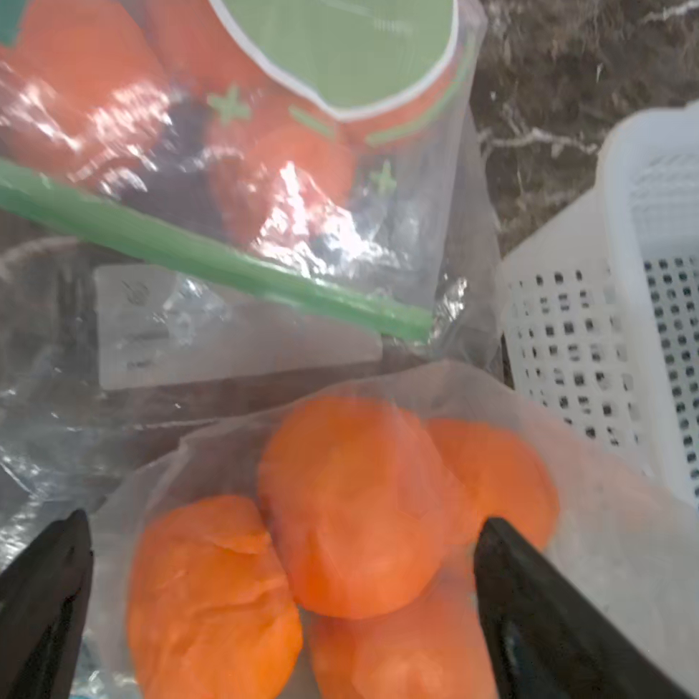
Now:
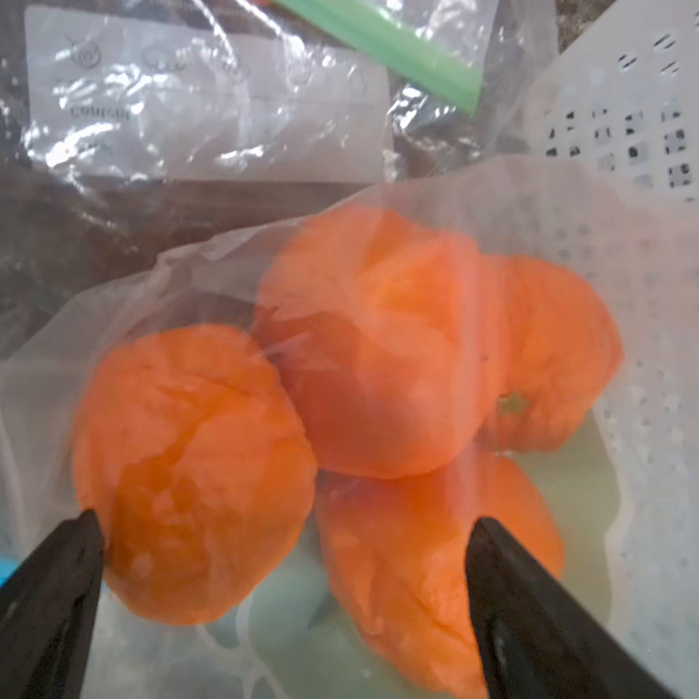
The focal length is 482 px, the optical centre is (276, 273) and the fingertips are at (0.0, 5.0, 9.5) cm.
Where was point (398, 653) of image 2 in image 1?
out of view
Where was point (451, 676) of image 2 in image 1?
out of view
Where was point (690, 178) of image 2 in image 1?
[607, 385]
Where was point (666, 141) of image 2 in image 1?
[592, 349]
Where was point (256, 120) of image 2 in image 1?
[267, 328]
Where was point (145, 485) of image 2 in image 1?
[174, 635]
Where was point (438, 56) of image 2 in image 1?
[394, 307]
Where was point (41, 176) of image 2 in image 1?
[106, 390]
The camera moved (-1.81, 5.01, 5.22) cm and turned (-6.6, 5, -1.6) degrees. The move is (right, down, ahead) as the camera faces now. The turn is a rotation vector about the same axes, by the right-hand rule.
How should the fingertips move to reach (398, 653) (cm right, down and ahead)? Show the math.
Same point in image 1: out of view, so can't triangulate
Depth ≈ 13.3 cm
Right of the camera ≈ 3.4 cm
Down from the camera ≈ 9.8 cm
Offset = (right, down, depth) − fingertips = (3.4, 9.8, 13.3) − (0.0, 5.0, 9.5) = (3.4, 4.8, 3.8) cm
Between the fingers? no
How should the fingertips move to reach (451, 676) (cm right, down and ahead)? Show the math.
Same point in image 1: out of view, so can't triangulate
Depth ≈ 12.8 cm
Right of the camera ≈ 4.7 cm
Down from the camera ≈ 10.1 cm
Offset = (right, down, depth) − fingertips = (4.7, 10.1, 12.8) − (0.0, 5.0, 9.5) = (4.7, 5.1, 3.3) cm
Between the fingers? no
